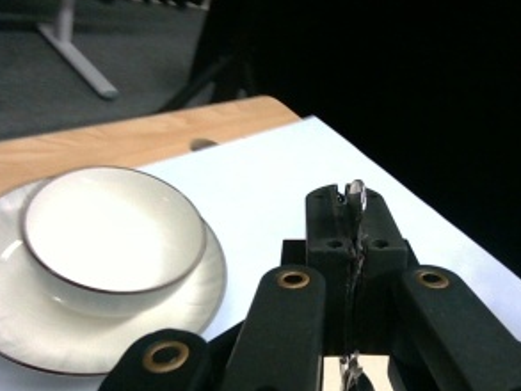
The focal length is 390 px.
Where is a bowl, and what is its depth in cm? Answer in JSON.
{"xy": [114, 226], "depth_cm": 29.8}
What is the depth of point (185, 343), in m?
0.058
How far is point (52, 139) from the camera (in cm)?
41.3
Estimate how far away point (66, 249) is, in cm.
25.4
